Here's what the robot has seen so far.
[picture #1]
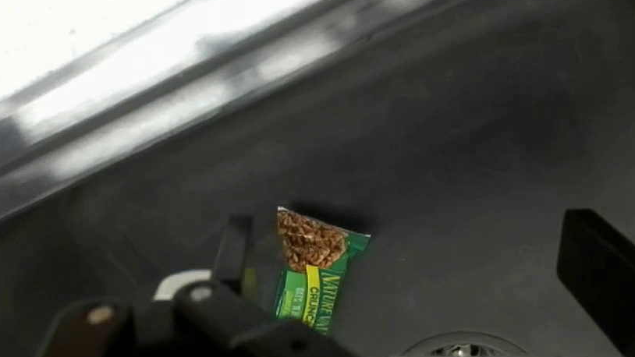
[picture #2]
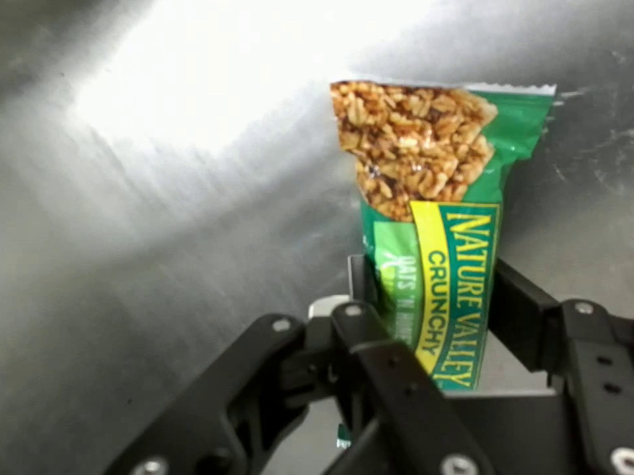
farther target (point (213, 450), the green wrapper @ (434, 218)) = The green wrapper @ (434, 218).
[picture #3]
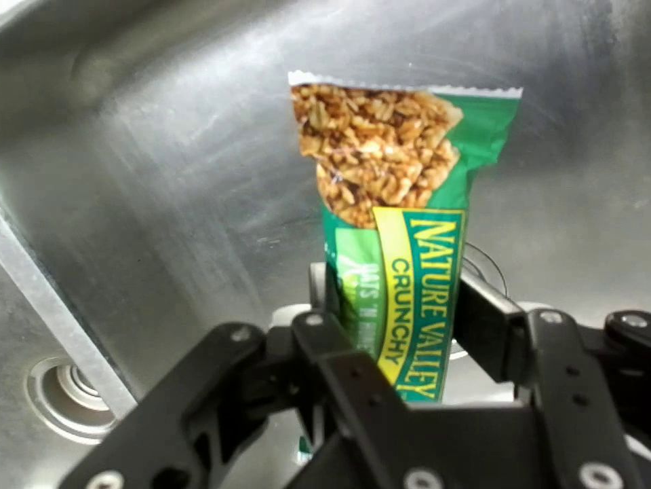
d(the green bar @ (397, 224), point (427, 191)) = 1.2 cm.
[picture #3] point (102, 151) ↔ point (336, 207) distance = 27.2 cm.
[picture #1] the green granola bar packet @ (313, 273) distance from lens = 36.3 cm.
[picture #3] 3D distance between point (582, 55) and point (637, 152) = 7.5 cm.
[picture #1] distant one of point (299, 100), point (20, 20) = Point (299, 100).
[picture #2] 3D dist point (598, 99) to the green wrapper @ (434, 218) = 6.9 cm.
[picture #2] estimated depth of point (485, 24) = 14.7 cm.
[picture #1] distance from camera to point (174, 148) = 35.7 cm.
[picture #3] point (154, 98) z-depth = 34.8 cm.
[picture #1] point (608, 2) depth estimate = 29.5 cm.
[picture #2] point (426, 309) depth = 14.5 cm.
